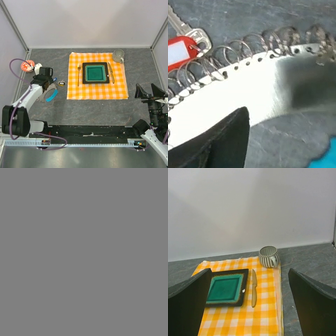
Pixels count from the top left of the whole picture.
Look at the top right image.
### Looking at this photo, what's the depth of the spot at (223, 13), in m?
approximately 0.24 meters

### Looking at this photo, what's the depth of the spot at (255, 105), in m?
approximately 0.24 meters

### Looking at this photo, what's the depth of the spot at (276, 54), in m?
approximately 0.24 meters

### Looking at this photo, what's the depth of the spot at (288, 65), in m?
approximately 0.24 meters

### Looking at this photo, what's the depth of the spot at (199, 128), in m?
approximately 0.25 meters

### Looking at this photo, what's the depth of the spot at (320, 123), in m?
approximately 0.24 meters

